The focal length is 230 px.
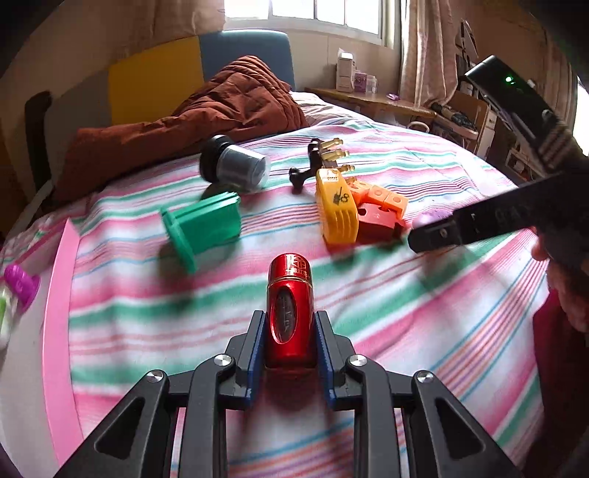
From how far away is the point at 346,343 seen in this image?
87 millimetres

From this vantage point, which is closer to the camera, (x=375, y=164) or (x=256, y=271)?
(x=256, y=271)

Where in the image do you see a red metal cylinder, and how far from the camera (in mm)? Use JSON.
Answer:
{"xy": [290, 313], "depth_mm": 106}

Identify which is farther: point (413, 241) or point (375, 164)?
point (375, 164)

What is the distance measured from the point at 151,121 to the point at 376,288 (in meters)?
0.898

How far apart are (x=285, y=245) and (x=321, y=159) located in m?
0.090

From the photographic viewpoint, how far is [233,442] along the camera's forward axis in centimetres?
7.7

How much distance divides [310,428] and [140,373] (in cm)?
9.6

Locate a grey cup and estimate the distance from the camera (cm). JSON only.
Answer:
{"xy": [236, 167], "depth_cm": 21.1}

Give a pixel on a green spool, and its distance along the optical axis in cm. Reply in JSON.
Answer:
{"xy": [203, 224], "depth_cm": 15.3}

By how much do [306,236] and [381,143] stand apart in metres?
0.304

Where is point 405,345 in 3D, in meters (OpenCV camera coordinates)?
(0.068, 0.052, 0.114)

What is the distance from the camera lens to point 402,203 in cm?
18.9

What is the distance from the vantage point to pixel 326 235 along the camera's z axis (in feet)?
0.563

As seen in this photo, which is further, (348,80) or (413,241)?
(348,80)

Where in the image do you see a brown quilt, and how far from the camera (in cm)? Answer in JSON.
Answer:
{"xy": [206, 114], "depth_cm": 29.3}

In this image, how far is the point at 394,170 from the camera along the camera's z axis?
0.914 ft

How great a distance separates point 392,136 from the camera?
0.400m

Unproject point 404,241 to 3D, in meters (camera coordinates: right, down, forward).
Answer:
(0.099, -0.013, 0.179)

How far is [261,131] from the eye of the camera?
1.136 feet

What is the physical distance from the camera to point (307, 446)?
0.077 meters
